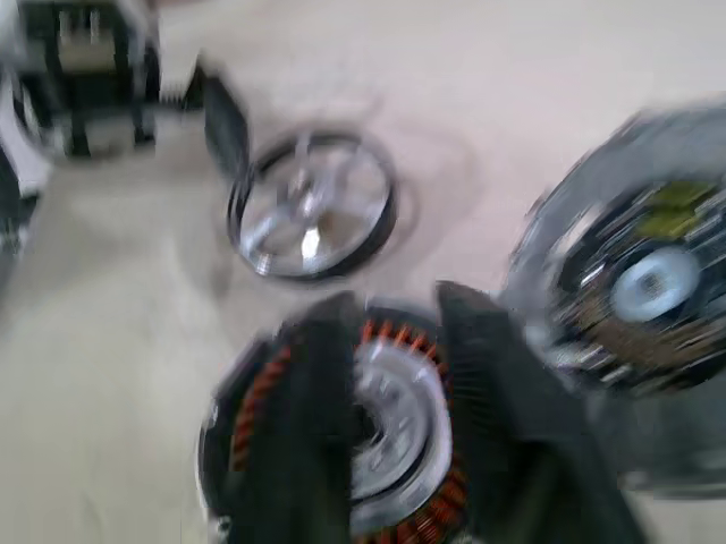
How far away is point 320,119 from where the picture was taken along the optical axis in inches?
12.50

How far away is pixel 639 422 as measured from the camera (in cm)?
9.7

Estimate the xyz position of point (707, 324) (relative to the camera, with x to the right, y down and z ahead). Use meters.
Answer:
(0.074, 0.011, 0.093)

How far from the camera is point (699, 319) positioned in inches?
3.75

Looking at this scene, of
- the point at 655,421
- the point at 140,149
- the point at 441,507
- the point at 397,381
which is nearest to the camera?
the point at 655,421

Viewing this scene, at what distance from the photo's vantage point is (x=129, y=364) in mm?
197

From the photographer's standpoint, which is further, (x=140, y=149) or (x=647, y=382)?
(x=140, y=149)

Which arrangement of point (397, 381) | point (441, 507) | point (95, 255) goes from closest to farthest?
point (441, 507) → point (397, 381) → point (95, 255)

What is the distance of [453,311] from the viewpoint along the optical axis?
8.7cm

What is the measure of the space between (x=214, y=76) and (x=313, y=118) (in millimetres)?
130

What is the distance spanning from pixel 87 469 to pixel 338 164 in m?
0.17

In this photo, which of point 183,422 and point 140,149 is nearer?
point 183,422

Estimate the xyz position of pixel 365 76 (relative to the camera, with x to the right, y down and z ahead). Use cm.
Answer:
(0.8, -15.5, 35.3)

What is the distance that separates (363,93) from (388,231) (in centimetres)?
17.1

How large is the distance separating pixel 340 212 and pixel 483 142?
0.368 ft

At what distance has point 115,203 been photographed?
286 millimetres

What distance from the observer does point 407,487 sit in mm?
121

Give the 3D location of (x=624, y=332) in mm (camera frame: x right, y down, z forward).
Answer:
(66, 15, 108)

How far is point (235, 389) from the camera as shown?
0.488 ft

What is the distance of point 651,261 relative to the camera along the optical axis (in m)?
0.11

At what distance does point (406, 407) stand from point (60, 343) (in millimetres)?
173

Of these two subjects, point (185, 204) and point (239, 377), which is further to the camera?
point (185, 204)
